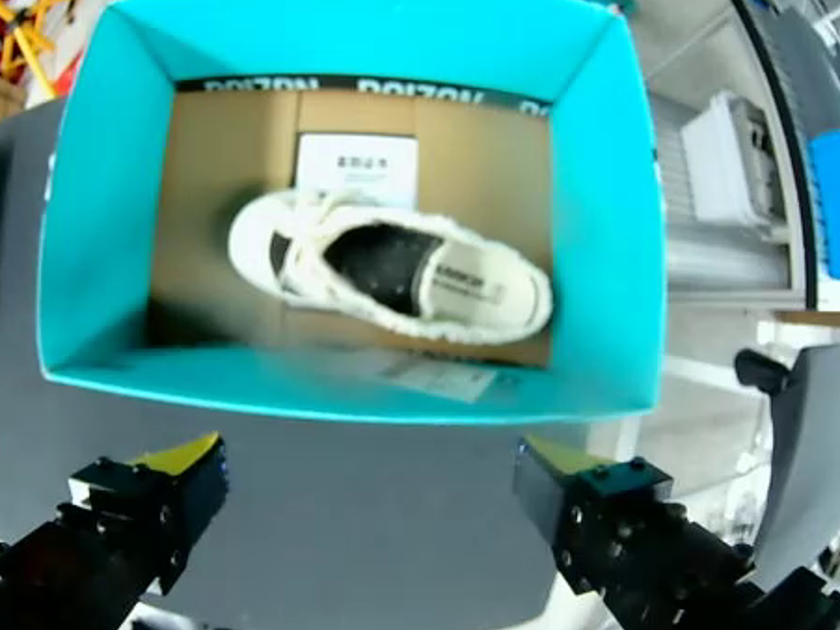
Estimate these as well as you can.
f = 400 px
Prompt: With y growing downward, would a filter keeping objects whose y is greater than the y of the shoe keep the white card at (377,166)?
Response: No.

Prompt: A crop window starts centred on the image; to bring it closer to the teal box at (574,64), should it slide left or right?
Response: Right.

